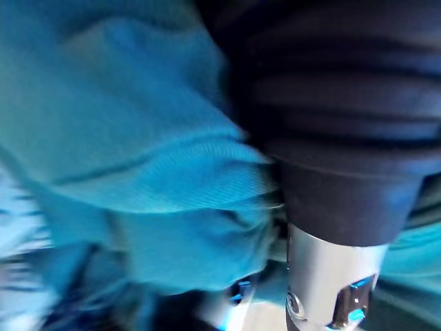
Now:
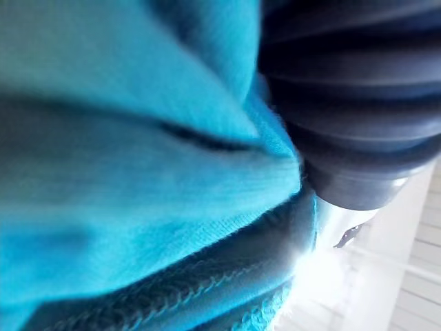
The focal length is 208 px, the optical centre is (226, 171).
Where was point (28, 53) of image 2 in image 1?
out of view
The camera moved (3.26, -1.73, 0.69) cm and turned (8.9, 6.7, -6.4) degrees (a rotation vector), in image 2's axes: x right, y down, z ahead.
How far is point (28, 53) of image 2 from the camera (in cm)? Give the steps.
Match in image 1: out of view, so can't triangulate
Depth ≈ 3.2 cm
